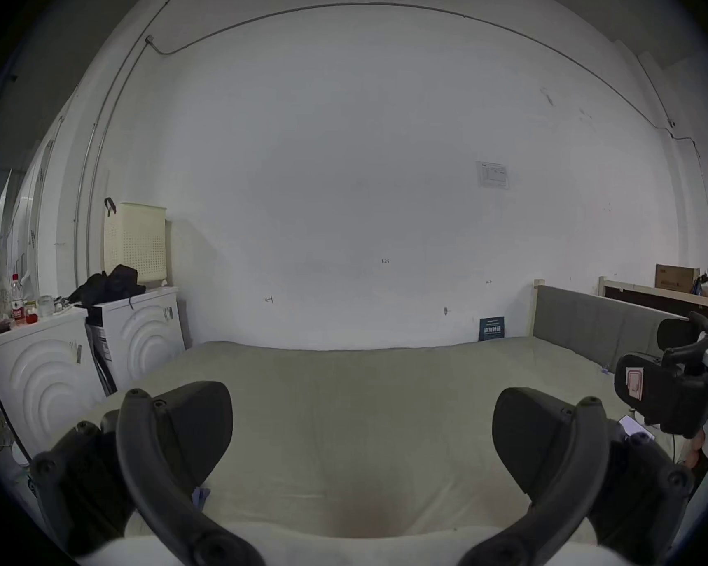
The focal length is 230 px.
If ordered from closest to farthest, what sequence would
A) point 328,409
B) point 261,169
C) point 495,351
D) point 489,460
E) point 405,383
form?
1. point 489,460
2. point 328,409
3. point 405,383
4. point 495,351
5. point 261,169

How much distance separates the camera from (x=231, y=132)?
1136 millimetres

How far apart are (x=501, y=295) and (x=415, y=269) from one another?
56.4 cm

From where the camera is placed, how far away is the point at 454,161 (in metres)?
1.130

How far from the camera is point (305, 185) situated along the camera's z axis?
3.832 ft

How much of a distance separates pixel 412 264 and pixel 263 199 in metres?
0.895

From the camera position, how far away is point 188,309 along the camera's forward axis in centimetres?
128.0

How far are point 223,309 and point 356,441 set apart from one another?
3.646 ft

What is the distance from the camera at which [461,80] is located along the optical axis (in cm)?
104.9

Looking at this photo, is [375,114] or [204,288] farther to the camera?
[204,288]

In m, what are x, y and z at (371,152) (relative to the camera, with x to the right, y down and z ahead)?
(0.088, -0.710, 1.138)

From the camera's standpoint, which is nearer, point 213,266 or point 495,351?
point 495,351

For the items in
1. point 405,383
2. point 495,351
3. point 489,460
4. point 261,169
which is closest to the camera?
point 489,460

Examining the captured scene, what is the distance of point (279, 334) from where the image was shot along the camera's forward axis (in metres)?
1.258

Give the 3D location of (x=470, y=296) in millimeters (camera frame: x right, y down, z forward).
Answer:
(651, 79, 1208)

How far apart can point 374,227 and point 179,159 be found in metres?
1.427

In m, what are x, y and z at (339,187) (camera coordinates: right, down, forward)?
(-0.081, -0.503, 1.165)

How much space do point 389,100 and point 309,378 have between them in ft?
5.003

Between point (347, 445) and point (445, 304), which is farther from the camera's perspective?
point (445, 304)

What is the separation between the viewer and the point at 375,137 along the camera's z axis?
1126 millimetres

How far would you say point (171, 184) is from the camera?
1.192 metres

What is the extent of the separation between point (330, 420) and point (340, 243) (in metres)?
0.843

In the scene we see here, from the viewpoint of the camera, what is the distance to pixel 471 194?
1148 millimetres
